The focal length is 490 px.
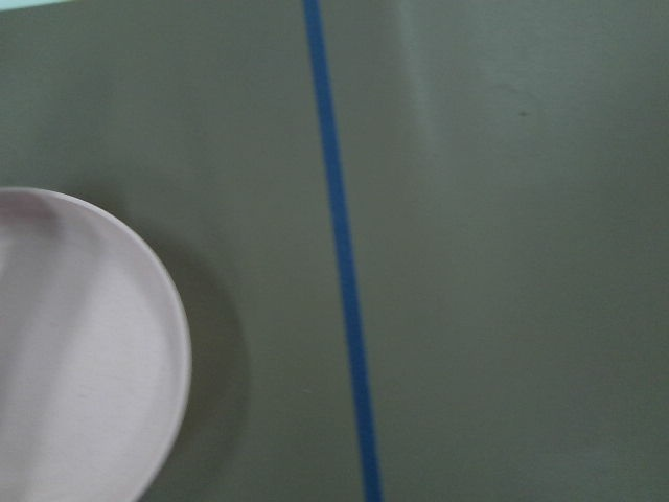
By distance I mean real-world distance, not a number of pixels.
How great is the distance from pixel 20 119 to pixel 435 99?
249 mm

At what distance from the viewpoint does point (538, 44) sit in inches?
11.53

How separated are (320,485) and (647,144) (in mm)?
274

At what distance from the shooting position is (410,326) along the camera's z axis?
27.8 centimetres

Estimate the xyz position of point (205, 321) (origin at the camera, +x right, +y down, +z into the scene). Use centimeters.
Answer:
(-7.4, 3.9, 27.8)

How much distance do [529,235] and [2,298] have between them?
304 mm

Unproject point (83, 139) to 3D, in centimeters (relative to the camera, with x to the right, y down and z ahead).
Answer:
(-15.0, -6.8, 28.9)

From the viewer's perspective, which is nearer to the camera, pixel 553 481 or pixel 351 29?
pixel 553 481

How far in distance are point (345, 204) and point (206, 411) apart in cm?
14.2

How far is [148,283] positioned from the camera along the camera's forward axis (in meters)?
0.278

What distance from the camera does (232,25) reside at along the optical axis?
0.295 meters

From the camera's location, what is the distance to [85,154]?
0.945ft

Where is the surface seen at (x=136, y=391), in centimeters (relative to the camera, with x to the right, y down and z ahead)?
(-11.2, 7.8, 27.4)

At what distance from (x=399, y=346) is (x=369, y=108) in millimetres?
141

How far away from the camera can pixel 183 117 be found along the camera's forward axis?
0.289 m

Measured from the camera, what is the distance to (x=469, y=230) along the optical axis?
283mm

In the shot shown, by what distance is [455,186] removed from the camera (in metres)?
0.284

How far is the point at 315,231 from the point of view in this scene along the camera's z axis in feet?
0.925

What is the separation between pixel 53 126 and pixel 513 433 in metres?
0.323
